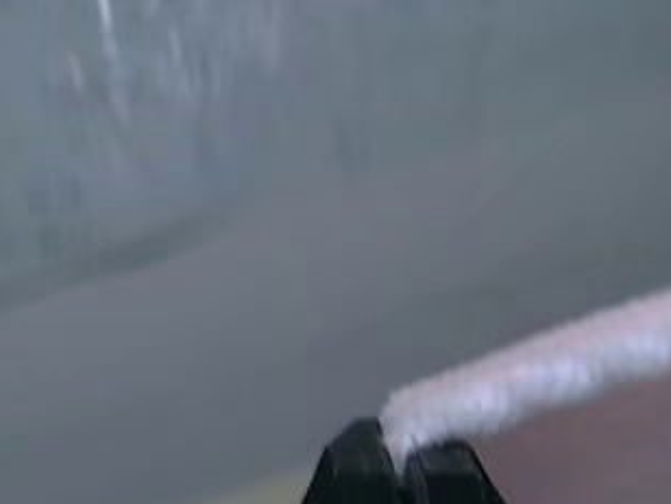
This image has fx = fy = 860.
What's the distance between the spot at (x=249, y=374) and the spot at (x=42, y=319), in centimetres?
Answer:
Approx. 28.4 centimetres
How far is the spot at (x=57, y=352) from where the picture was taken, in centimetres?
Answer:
Approx. 112.3 centimetres
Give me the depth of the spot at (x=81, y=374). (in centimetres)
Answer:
Approx. 113.1 centimetres
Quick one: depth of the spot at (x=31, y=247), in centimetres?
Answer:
Approx. 110.1 centimetres
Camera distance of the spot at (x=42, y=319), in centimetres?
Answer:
Approx. 111.5 centimetres
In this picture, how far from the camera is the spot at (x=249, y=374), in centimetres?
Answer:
Approx. 116.1 centimetres
